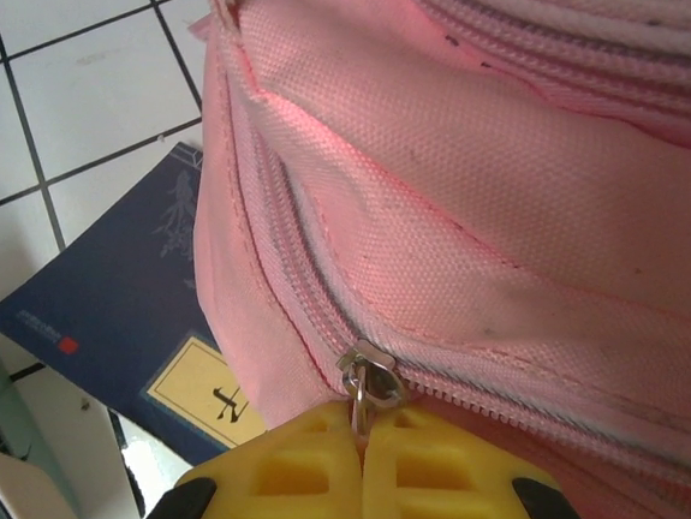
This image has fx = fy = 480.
From this vantage point, how far off is pixel (22, 71)? Answer in centimetres. Format: JSON
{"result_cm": 29.6}
What's the extra depth of pixel (113, 156) beyond pixel (571, 398)? Answer in centimetres. Format: JSON
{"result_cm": 19.9}
quick q: pixel (146, 387) under 50cm from the cam? Format: JSON
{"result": true}
For this image, determine the depth of pixel (105, 59). Answer in centimetres. Format: JSON
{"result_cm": 29.7}
